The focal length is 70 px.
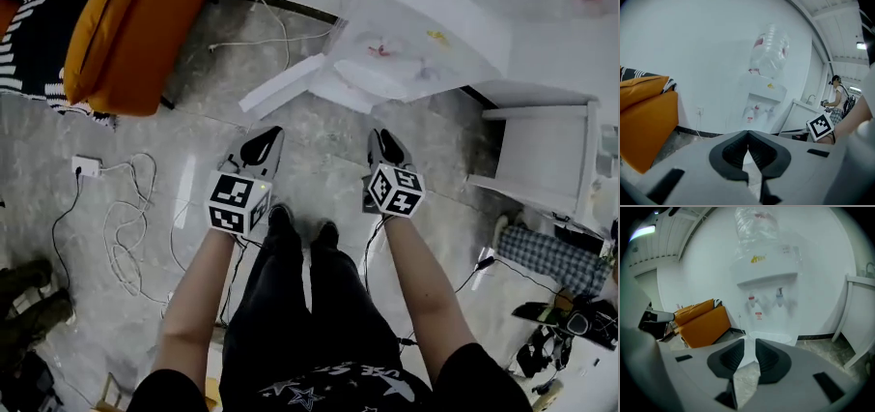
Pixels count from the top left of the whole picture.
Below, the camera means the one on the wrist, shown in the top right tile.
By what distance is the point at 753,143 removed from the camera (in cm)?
9.3

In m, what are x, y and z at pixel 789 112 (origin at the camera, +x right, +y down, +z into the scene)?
(0.756, 0.184, 1.119)

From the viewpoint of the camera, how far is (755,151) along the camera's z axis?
87 millimetres

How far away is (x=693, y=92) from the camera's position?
0.54 meters

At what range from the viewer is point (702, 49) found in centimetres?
43.2

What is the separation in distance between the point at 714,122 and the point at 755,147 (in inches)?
29.79

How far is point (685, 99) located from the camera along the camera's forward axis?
1.743 feet

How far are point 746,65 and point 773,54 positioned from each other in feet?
1.04

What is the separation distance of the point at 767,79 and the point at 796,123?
1.10 metres

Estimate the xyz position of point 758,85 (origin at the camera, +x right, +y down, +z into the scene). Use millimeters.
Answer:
(54, -81, 317)

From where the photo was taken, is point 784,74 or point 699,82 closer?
point 699,82

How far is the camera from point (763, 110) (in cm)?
41.1

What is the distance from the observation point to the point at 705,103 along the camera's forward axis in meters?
0.61

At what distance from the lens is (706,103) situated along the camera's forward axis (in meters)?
0.61

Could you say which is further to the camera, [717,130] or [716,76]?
[717,130]

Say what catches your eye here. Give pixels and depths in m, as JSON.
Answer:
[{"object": "dispenser", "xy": [763, 100], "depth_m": 0.360}]

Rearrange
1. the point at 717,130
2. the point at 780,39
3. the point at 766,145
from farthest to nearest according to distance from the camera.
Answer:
1. the point at 717,130
2. the point at 780,39
3. the point at 766,145

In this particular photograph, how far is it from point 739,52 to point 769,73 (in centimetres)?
38.9
